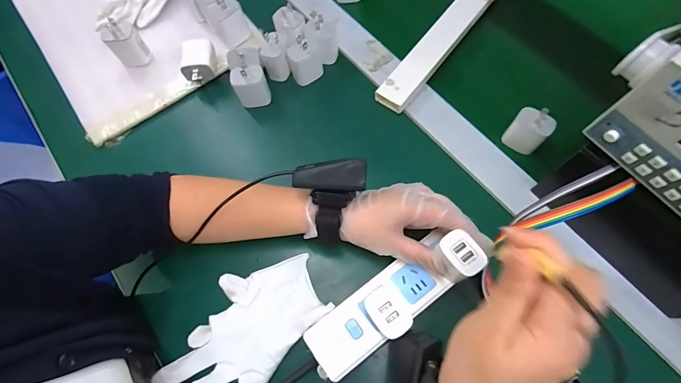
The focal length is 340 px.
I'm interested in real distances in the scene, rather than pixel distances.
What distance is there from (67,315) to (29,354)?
0.051 meters

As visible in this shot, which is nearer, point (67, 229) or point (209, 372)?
point (67, 229)

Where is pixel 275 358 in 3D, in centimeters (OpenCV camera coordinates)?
(-6.5, 16.8, 33.7)

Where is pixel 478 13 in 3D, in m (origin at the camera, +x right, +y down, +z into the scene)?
(0.190, -0.245, 0.479)

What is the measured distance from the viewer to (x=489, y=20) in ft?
1.659

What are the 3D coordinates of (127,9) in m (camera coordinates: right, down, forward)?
(-0.311, -0.265, 0.500)

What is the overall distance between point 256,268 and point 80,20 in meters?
0.592

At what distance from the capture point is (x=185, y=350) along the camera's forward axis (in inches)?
13.83

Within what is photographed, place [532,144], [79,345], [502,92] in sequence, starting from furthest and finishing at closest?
[502,92] → [532,144] → [79,345]

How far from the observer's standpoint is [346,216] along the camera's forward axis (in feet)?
1.100

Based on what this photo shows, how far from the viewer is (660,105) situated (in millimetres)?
236

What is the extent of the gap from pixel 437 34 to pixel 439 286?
1.088ft

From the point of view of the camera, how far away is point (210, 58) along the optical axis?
457 mm

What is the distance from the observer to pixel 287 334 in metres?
0.343

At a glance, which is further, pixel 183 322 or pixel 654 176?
pixel 183 322

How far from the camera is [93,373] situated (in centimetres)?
23.4

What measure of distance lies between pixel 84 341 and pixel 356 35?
478mm

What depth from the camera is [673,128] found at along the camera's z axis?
0.239m

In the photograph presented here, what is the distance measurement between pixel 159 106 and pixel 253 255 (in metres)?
0.249

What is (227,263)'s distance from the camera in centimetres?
38.0

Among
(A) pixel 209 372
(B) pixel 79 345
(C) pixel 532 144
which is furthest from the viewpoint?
(C) pixel 532 144

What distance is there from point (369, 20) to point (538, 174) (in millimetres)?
359

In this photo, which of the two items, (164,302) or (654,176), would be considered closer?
(654,176)
